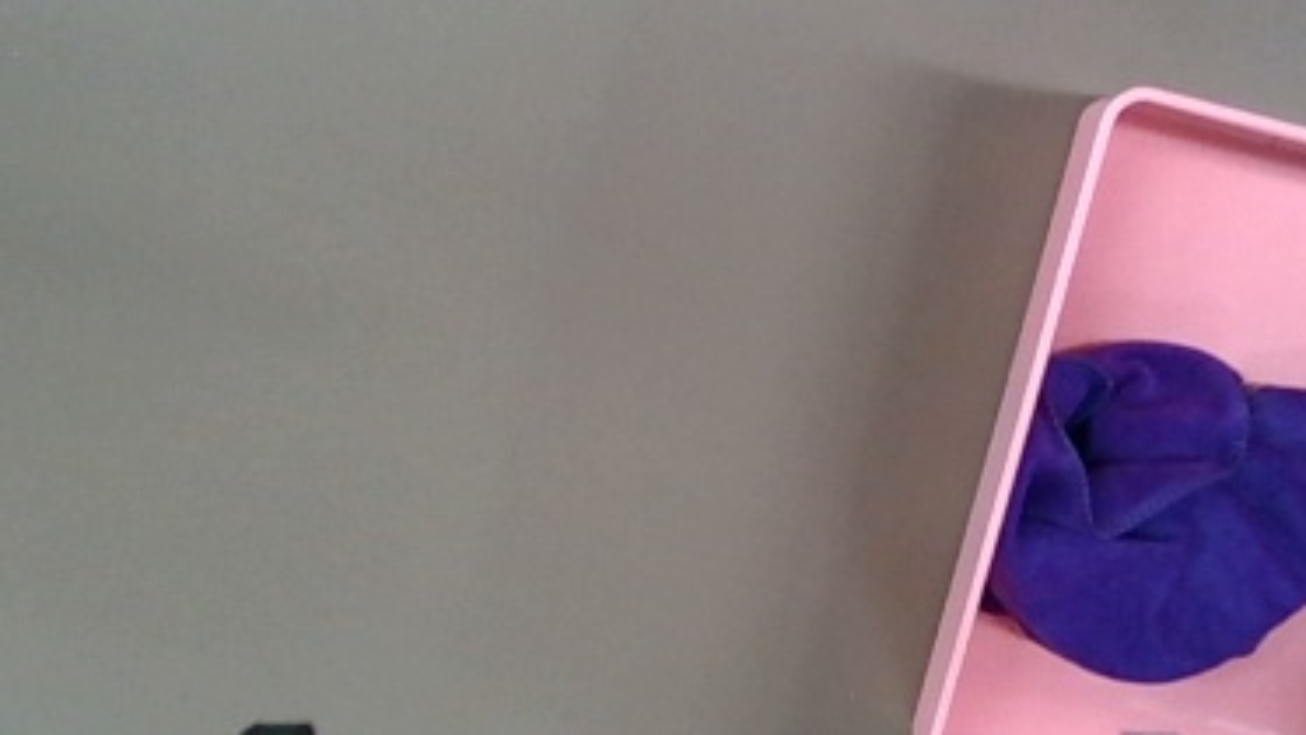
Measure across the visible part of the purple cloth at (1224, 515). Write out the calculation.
Physical size ≈ 12.4 cm
Edges: (1181, 677), (1259, 387)
Size in the image = √((1259 − 1181)² + (677 − 387)²) = 300 px
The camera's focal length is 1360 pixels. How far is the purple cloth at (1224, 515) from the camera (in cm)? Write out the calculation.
Distance from the camera = focal length × physical size / size in the image = 1360 × 12.4 / 300 = 56.2 cm
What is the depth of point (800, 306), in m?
0.58
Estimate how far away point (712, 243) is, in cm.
57.6
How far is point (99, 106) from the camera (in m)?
0.57
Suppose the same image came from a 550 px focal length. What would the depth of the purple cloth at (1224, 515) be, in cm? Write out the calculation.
Distance from the camera = focal length × physical size / size in the image = 550 × 12.4 / 300 = 22.7 cm
